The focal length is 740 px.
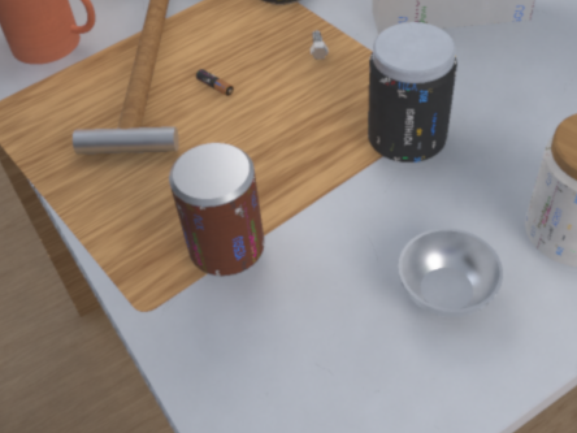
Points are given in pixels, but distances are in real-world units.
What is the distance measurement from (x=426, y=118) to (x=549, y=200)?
0.148 metres

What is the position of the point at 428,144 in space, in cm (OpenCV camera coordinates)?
(14.3, -7.3, 75.2)

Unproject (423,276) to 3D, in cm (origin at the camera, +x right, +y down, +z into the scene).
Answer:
(12.4, 5.5, 67.8)

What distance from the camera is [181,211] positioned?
0.639 metres

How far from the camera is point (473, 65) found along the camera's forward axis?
872mm

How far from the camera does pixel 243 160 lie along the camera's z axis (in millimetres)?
639

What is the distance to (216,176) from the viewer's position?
0.630 metres

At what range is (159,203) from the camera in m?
0.762

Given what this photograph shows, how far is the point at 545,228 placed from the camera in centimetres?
66.2

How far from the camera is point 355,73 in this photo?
87.5 cm

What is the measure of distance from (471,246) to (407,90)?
158 millimetres

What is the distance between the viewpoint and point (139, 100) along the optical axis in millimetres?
833

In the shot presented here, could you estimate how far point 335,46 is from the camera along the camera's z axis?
91.1cm

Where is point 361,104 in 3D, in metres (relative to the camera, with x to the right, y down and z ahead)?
(0.084, -0.128, 0.839)
